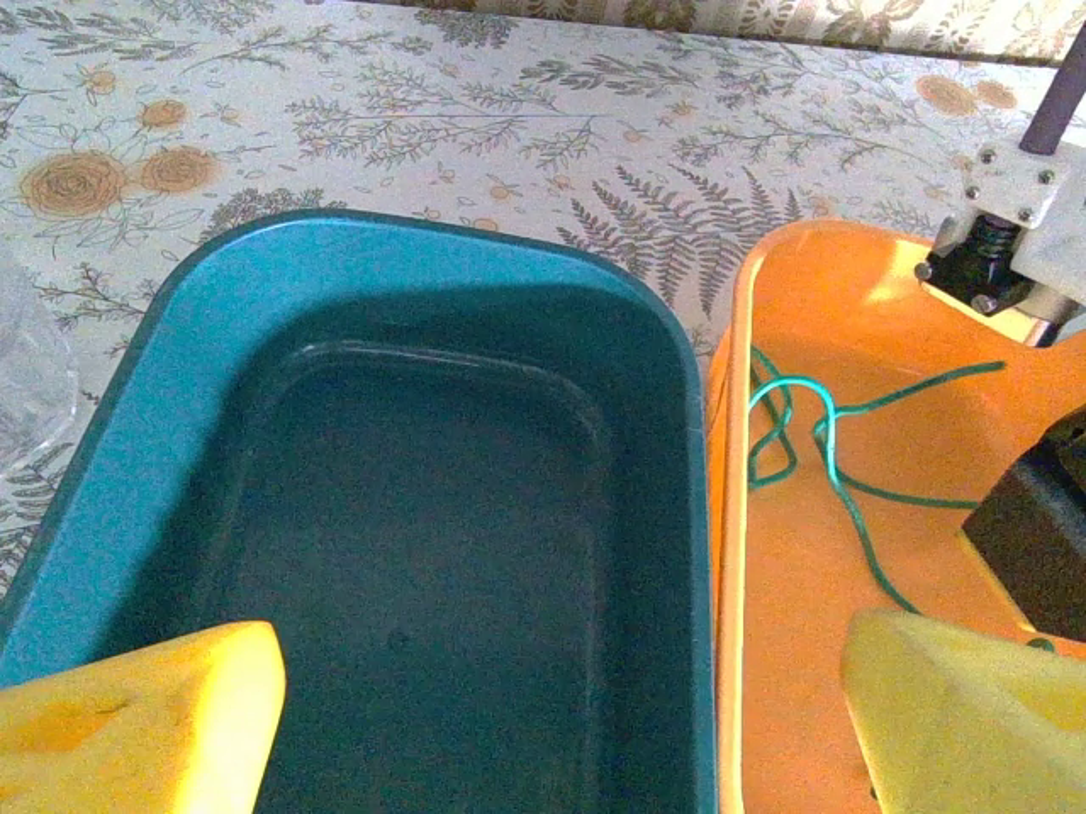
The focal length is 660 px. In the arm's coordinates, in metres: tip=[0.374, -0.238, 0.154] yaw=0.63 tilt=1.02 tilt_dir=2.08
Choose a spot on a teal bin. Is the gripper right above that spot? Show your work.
Teal bin: at (423, 238)
Going straight down, the gripper lands at: (481, 738)
Offset right in the picture ≈ -0.031 m
Offset up in the picture ≈ 0.143 m
Picture right, in the arm's axes = (cos(yaw), sin(yaw)) = (cos(0.63), sin(0.63)) = (0.808, 0.589)
Picture up, in the arm's axes = (-sin(yaw), cos(yaw)) = (-0.589, 0.808)
Move = offset right · picture right + offset up · picture up = -0.031 · (0.808, 0.589) + 0.143 · (-0.589, 0.808) = (-0.109, 0.097) m
Goal = tip + move = (0.374, -0.238) + (-0.109, 0.097) = (0.265, -0.141) m
Distance to move = √((-0.109)² + 0.097²) = 0.146 m
Lined up (within 0.02 m)? 0.146 ≥ 0.02, so no
